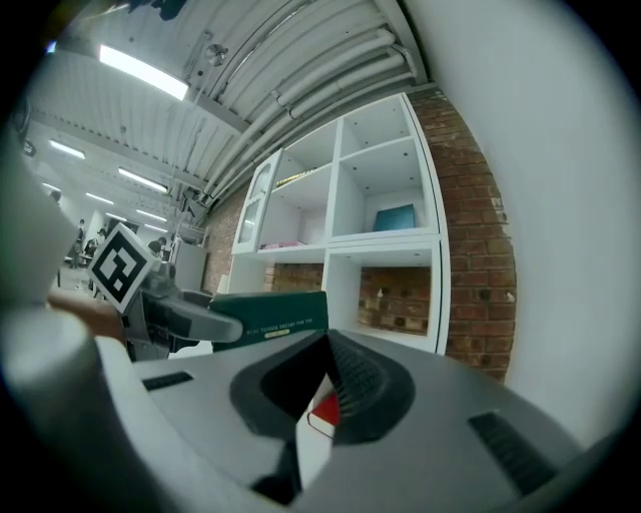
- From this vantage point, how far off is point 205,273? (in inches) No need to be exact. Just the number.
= 90
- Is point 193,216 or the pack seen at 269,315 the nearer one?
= pack seen at 269,315
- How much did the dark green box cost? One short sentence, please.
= I can't tell what the dark green box cost from the photo.
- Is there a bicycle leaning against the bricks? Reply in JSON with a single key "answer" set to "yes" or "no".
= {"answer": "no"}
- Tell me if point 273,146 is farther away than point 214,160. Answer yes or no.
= No.
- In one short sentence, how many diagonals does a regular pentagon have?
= A regular pentagon has five diagonals.
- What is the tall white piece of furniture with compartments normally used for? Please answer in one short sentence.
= It is normally used for storing and displaying things like books and boxes.
